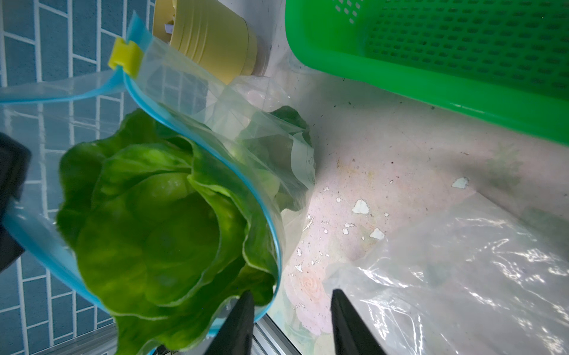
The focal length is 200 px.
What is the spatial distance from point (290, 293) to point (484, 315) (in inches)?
9.41

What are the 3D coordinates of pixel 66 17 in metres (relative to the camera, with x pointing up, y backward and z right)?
(0.299, -0.385, -0.424)

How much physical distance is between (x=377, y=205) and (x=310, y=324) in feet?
0.660

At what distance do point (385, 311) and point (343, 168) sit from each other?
0.539ft

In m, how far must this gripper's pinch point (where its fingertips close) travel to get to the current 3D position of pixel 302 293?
0.247

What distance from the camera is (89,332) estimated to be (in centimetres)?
55.7

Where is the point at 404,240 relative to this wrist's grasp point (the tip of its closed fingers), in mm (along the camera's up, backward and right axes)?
(-6, -121, 127)

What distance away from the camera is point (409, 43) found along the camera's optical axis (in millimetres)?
210

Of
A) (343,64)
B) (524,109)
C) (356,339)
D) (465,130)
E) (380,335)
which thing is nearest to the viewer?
(356,339)

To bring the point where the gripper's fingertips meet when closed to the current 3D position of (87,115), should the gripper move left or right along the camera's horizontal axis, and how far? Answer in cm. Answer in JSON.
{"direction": "left", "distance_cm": 44.0}

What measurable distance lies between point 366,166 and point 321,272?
15.5 cm

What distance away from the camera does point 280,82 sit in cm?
34.8

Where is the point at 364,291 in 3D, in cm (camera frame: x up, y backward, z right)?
(-12.4, -24.6, 9.5)

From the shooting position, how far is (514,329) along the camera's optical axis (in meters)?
0.161

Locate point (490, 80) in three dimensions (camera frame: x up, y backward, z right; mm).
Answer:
(82, -169, 172)

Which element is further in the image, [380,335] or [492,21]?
[380,335]

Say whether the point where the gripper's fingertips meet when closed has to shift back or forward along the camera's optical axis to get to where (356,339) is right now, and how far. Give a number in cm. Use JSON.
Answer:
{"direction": "back", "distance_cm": 3.0}

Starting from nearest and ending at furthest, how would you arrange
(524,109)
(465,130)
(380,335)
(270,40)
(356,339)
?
(356,339) < (524,109) < (465,130) < (380,335) < (270,40)

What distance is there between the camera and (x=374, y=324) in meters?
0.238

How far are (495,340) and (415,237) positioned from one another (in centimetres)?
9.3

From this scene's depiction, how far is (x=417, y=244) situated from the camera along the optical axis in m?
0.209

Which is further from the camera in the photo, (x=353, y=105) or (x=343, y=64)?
(x=353, y=105)

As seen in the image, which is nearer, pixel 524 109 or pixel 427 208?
pixel 524 109

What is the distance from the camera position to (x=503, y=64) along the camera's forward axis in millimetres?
164

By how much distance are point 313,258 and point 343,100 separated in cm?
21.3

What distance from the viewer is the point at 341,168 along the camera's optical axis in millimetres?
268

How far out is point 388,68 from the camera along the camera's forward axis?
0.447 ft
